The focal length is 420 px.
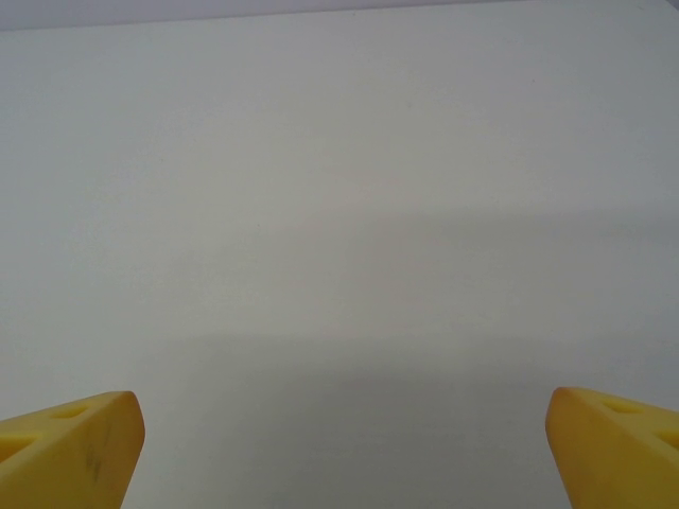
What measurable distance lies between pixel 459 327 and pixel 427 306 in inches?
0.62

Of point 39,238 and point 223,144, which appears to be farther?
point 223,144

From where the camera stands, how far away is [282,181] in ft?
0.769

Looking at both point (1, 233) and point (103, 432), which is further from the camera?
point (1, 233)

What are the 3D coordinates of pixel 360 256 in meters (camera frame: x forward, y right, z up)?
(0.195, 0.009, -0.001)

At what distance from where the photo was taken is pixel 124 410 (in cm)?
8.8

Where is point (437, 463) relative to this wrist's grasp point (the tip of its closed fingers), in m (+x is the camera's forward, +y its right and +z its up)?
(0.042, 0.031, -0.034)

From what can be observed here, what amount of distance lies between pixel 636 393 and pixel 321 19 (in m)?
0.374

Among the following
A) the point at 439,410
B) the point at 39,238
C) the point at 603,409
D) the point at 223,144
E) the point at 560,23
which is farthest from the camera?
the point at 560,23

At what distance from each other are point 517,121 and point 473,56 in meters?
0.090

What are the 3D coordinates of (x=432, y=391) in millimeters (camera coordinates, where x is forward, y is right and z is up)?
(151, 33, -50)

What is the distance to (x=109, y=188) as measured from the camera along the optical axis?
0.243 metres

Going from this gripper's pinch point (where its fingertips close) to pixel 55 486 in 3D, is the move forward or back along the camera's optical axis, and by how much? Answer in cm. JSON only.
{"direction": "back", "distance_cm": 2.5}

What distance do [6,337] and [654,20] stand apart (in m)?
0.479

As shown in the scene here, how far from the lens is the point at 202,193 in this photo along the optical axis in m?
0.234

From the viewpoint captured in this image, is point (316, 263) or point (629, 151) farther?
point (629, 151)

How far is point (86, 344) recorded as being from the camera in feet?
0.575

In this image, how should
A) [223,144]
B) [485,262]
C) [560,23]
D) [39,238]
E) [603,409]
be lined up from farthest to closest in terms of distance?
[560,23] > [223,144] > [39,238] > [485,262] > [603,409]

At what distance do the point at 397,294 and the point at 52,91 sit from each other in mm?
332

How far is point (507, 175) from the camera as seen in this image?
223 mm

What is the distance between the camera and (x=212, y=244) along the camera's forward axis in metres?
0.207

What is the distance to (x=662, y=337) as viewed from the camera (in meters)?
0.158

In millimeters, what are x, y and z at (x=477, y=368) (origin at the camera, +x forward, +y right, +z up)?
(155, 51, -43)

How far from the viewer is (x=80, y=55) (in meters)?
0.369

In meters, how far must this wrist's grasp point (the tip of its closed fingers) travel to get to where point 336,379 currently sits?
0.065

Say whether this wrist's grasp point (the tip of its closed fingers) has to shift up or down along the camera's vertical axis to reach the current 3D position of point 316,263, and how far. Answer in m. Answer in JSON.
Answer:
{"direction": "up", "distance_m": 0.031}
